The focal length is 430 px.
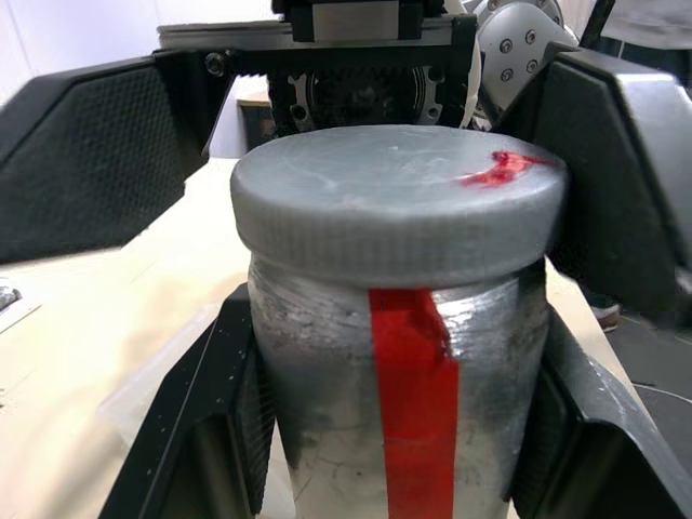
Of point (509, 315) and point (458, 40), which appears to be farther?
point (458, 40)

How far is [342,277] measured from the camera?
0.054 metres

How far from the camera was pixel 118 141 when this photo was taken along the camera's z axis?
66 mm

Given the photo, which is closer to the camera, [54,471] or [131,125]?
[131,125]

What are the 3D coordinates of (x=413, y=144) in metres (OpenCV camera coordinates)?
(0.011, -0.019, 0.071)

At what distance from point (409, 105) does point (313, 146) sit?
0.171ft

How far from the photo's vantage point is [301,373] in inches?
2.42

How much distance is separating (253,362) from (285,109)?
7.7cm

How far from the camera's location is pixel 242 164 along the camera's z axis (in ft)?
0.212

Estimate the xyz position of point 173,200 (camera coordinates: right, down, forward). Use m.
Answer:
(-0.035, -0.012, 0.087)

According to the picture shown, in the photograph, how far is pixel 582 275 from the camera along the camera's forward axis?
0.059 m

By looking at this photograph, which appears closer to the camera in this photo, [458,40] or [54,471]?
[458,40]

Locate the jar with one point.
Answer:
(395, 401)

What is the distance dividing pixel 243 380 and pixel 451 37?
0.286 feet

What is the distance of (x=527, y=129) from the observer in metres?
0.078

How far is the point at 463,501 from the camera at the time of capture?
65mm

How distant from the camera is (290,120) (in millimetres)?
120
